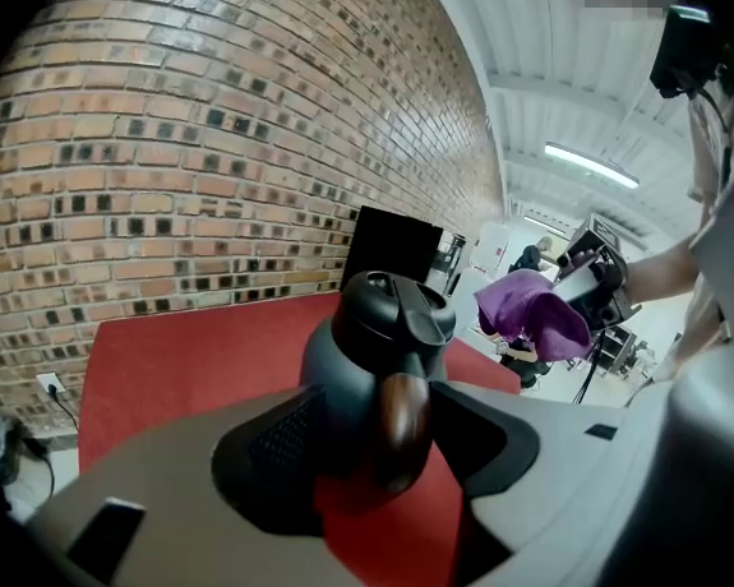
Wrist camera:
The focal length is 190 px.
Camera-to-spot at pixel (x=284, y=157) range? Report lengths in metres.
about 0.50 metres
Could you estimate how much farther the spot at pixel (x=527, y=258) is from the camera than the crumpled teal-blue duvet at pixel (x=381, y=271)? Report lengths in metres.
not in the image
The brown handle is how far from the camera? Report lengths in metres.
about 0.09 metres
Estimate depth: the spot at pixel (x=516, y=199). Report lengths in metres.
about 3.96 metres
